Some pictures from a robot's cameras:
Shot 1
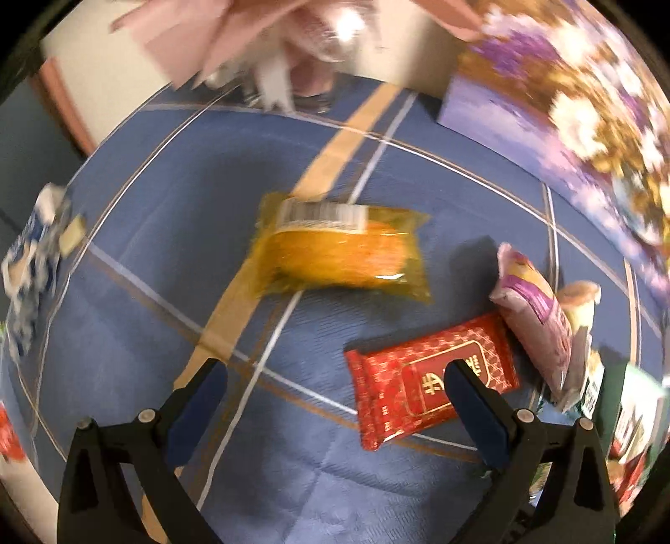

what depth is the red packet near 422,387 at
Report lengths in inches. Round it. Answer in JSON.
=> {"result_in": 5}
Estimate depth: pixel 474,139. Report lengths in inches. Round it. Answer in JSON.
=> {"result_in": 8}
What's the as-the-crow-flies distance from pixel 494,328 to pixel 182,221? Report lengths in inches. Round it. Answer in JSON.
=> {"result_in": 10}
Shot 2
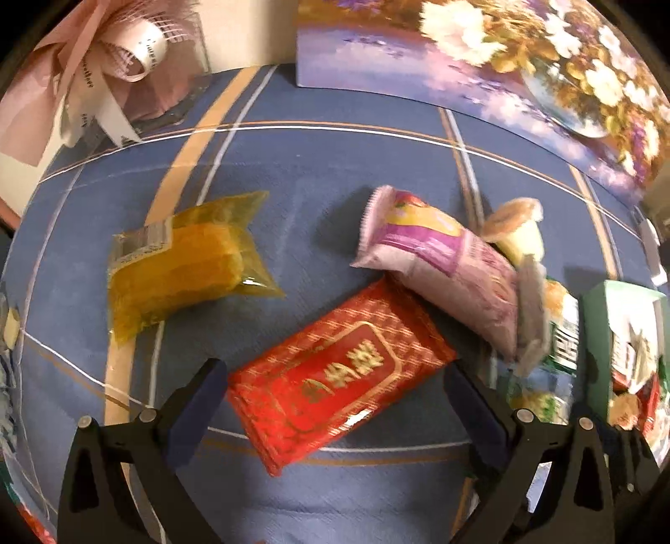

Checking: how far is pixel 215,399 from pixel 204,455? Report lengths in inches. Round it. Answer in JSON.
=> {"result_in": 2}
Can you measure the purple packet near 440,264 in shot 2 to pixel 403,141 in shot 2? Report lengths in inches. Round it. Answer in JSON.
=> {"result_in": 5}
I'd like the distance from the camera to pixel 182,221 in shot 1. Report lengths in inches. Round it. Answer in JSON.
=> {"result_in": 7}
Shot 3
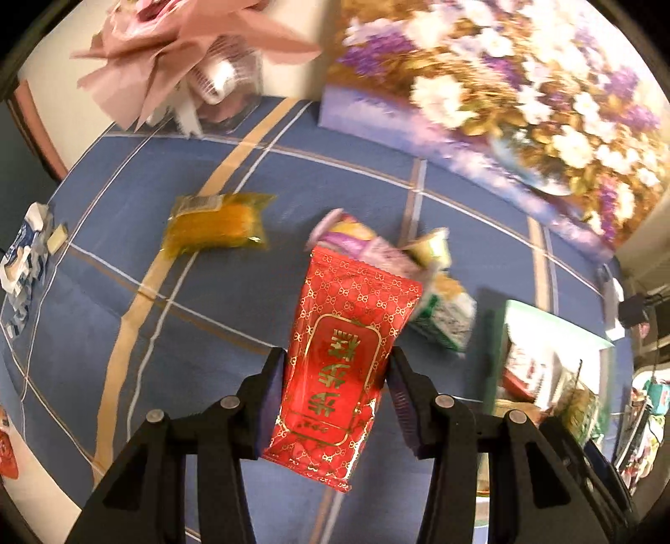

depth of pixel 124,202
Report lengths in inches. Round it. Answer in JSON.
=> {"result_in": 10}
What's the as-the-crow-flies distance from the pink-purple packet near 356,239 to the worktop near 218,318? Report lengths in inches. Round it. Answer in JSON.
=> {"result_in": 5}
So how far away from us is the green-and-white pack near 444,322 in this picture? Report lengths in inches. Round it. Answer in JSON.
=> {"result_in": 8}
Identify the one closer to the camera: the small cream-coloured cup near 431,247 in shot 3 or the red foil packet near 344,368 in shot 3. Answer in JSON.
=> {"result": "red foil packet"}
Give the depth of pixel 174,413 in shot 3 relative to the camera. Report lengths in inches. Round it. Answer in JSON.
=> {"result_in": 7}
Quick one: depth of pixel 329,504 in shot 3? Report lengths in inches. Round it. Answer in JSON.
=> {"result_in": 6}
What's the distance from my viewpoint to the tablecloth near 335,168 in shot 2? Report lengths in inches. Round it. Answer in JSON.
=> {"result_in": 7}
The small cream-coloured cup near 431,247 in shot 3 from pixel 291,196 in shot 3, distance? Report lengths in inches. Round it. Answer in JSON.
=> {"result_in": 6}
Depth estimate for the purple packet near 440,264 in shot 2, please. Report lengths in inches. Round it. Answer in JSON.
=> {"result_in": 4}
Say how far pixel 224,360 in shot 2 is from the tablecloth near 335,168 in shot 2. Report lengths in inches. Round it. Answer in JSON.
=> {"result_in": 6}
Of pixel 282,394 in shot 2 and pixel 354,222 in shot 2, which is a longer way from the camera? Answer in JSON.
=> {"result": "pixel 354,222 in shot 2"}
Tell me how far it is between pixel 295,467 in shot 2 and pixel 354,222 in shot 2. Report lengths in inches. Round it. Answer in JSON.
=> {"result_in": 6}
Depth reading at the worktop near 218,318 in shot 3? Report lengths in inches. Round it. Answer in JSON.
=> {"result_in": 8}
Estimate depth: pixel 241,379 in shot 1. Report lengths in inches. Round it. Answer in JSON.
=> {"result_in": 5}
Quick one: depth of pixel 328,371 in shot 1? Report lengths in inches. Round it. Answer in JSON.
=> {"result_in": 5}
